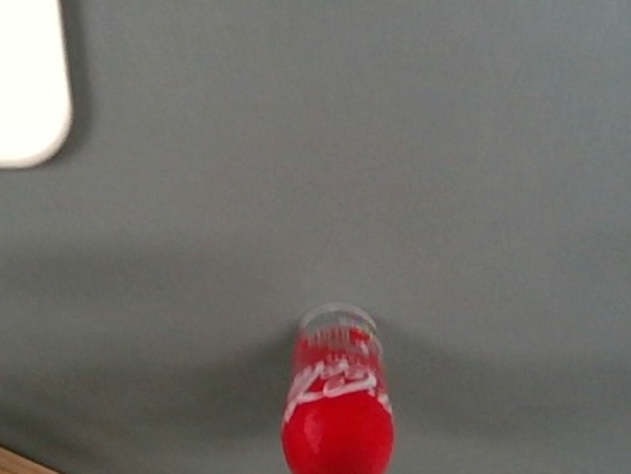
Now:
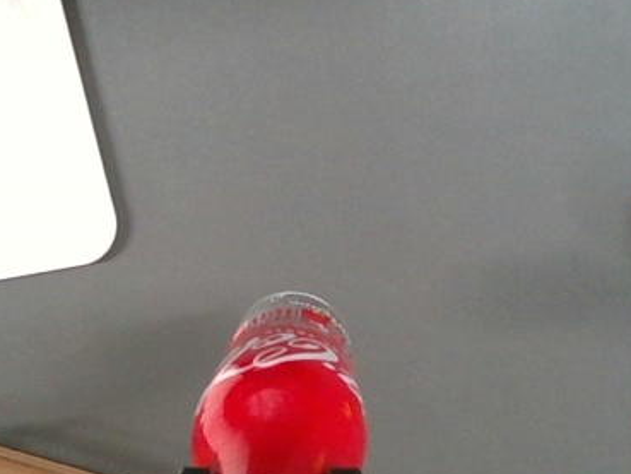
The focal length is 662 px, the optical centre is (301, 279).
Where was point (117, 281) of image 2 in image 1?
[62, 196]
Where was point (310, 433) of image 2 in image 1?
moved
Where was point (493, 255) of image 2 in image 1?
[577, 244]
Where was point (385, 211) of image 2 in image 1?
[445, 159]
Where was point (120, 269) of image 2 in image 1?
[69, 180]
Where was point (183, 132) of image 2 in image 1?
out of view
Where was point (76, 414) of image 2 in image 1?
out of view
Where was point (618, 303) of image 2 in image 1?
out of view
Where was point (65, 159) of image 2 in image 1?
[11, 10]
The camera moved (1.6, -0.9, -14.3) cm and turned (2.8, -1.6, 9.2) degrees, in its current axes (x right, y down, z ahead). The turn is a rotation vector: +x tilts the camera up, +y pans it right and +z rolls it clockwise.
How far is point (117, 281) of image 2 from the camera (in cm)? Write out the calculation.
Match in image 1: (62, 196)
Lens distortion: small
Corrected for the turn = (62, 196) rotated by (-2.8, 1.6, -9.2) degrees = (76, 266)
Shift in x = 76 − 117 = -41 px
Pixels from centre = 76 − 301 = -225 px
Depth = (focal length × move right − pixels from centre × move ahead) / shift = (662 × 1.6 − (-225) × (-14.3)) / (-41) = (1059.2 − 3217.5) / (-41) = -2158.3 / (-41) = 52.6 cm
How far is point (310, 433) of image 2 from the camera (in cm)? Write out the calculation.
Match in image 1: it moved, so can't triangulate
Depth ≈ 16.2 cm
